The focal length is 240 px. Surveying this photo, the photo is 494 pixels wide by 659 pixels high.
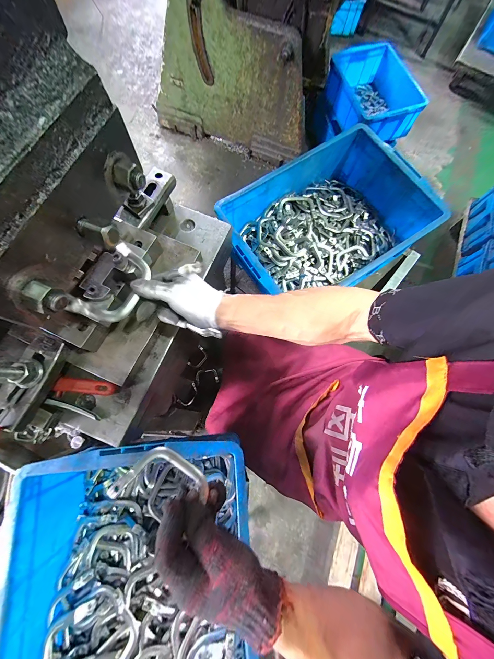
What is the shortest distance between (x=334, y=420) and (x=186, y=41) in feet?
5.688

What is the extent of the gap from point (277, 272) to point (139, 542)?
0.658 m

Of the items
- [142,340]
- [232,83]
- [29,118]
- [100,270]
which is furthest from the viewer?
[232,83]

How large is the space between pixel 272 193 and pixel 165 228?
0.353 meters

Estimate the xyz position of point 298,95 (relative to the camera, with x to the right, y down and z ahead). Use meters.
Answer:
(0.260, -1.176, 1.188)

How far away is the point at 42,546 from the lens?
0.379m

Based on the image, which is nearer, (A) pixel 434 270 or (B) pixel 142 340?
(B) pixel 142 340

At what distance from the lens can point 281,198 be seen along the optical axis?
68.8 cm

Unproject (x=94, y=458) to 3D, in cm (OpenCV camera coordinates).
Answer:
(-23.9, 20.2, 37.2)

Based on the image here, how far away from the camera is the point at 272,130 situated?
1.353 meters

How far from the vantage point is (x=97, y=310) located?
311 millimetres

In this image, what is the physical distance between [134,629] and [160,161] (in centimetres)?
194.4

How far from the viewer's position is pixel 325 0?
862 millimetres

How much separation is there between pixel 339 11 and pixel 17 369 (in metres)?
2.465

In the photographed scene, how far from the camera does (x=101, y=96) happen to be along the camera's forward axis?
19.2cm

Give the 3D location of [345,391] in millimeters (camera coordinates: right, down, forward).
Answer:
(175, 109, 418)

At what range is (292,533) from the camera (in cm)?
103.4

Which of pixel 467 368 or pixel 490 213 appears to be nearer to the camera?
pixel 467 368

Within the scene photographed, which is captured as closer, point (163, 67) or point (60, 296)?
point (60, 296)

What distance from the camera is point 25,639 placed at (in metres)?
0.344

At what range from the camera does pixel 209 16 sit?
1023 mm

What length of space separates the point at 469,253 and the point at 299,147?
3.422ft

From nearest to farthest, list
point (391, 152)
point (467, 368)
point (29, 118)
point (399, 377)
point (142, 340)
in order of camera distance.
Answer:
1. point (29, 118)
2. point (467, 368)
3. point (399, 377)
4. point (142, 340)
5. point (391, 152)
